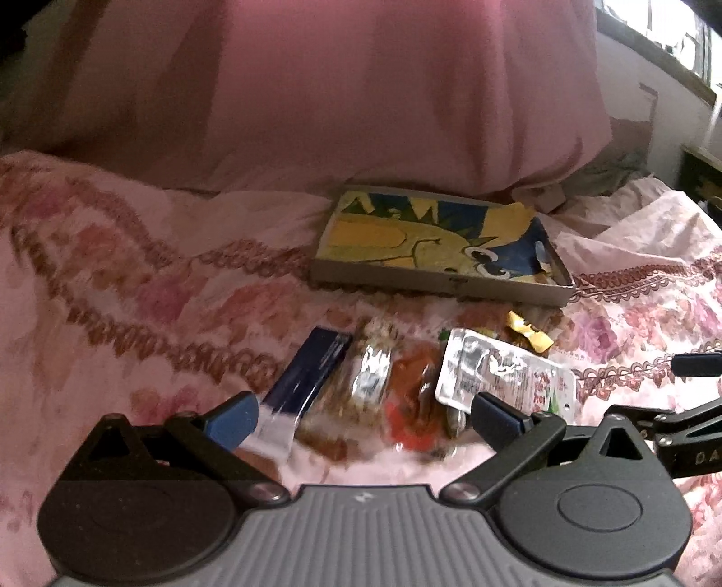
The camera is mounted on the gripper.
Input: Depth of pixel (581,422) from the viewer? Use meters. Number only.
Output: 0.296
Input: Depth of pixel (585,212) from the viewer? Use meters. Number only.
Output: 0.596
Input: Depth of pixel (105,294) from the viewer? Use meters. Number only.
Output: 0.347
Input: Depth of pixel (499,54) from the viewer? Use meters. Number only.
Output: 0.441
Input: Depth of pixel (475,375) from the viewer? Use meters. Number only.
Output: 0.309
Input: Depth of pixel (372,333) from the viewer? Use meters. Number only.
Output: 0.323
